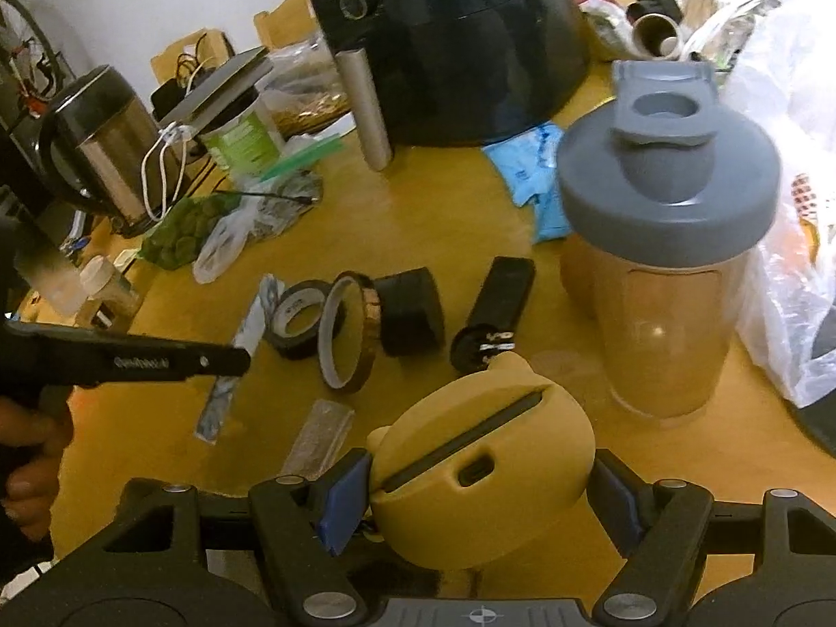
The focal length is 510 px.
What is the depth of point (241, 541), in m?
0.083
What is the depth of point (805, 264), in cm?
23.1
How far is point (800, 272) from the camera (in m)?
0.234
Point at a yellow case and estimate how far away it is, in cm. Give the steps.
Location: (444, 526)
Edges: (381, 531), (578, 404)
Size in pixels = sqrt((578 - 381)**2 + (531 - 404)**2) = 234 px
Physical size ~ 5.9 cm
Distance = focal length * physical size / size in pixels = 510 * 5.9 / 234 = 12.9 cm
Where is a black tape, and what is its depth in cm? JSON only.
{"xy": [296, 347], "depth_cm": 39.0}
